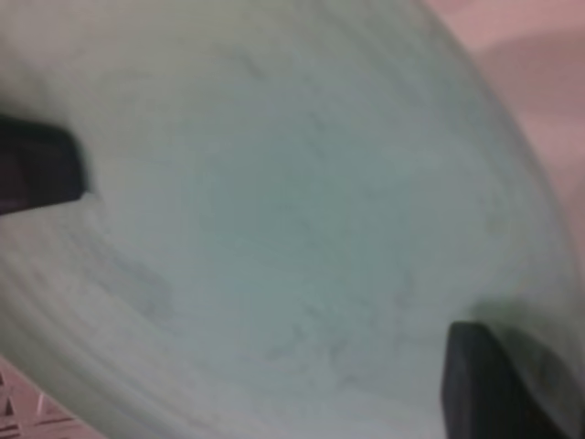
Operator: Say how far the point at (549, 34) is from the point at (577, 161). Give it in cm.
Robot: 4.8
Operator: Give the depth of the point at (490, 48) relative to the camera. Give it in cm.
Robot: 22.0
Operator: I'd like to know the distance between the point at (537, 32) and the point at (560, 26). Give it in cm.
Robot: 0.8
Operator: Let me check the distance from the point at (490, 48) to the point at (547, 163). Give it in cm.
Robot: 5.3
